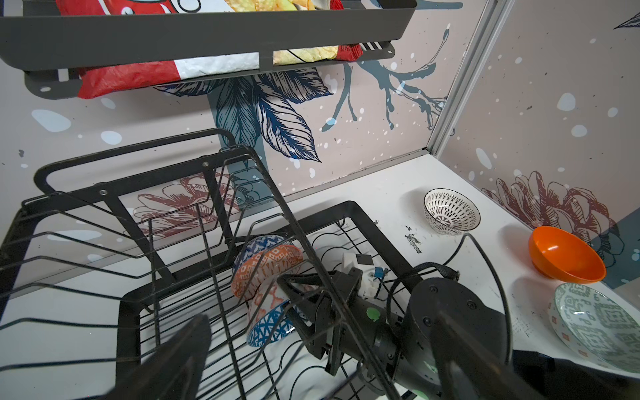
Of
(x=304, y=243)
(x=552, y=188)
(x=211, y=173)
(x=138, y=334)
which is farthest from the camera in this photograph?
(x=552, y=188)

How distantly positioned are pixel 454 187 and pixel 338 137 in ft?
1.147

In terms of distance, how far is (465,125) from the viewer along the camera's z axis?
2.212ft

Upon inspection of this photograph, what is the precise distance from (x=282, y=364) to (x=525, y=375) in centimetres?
27.4

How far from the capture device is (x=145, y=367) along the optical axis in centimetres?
6.6

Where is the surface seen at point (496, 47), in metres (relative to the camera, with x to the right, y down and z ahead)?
(0.438, -0.341, 0.554)

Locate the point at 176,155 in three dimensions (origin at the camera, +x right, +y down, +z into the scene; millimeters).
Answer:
(-263, -68, 415)

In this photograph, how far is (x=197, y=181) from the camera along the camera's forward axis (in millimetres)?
462

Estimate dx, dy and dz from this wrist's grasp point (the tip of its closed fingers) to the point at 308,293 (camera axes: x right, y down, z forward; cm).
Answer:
(-1.1, 5.0, 15.2)

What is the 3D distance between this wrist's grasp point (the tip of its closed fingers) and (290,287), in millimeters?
191

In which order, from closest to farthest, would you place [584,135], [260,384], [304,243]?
[304,243]
[260,384]
[584,135]

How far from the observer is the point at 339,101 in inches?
20.30

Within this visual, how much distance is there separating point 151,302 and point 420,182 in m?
0.645

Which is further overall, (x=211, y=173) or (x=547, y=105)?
(x=547, y=105)

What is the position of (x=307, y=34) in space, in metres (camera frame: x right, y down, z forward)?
(-0.012, -0.159, 0.239)

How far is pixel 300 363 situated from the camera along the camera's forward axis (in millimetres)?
322

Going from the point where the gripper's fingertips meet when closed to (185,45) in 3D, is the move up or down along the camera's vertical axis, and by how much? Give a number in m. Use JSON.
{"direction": "up", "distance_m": 0.174}

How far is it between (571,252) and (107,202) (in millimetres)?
764

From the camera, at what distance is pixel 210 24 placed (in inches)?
7.57

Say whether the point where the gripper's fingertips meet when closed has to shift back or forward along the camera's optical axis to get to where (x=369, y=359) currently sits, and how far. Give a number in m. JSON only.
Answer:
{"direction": "forward", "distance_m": 0.040}

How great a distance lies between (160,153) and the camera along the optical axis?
0.398m

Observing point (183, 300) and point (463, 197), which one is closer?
point (183, 300)

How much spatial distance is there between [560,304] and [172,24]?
627 mm

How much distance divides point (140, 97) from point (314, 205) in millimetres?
373

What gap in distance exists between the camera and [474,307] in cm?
16.8

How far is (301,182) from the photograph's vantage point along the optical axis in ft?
1.981

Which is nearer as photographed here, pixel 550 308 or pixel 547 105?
pixel 550 308
